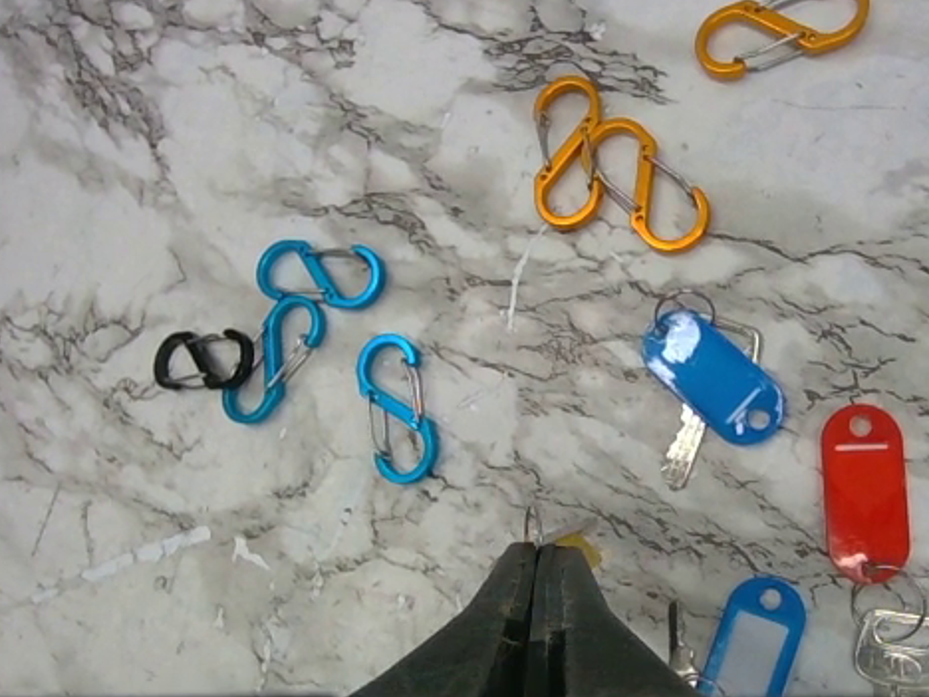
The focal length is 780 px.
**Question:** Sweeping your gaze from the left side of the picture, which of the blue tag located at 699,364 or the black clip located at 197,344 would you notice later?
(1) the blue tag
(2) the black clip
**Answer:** (1)

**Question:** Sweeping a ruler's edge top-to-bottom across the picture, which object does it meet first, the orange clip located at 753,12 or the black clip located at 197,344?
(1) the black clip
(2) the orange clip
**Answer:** (2)

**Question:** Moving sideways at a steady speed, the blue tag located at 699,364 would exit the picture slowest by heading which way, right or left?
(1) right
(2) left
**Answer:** (2)

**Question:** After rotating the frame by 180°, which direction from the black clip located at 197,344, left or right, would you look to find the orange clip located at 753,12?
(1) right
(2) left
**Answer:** (2)

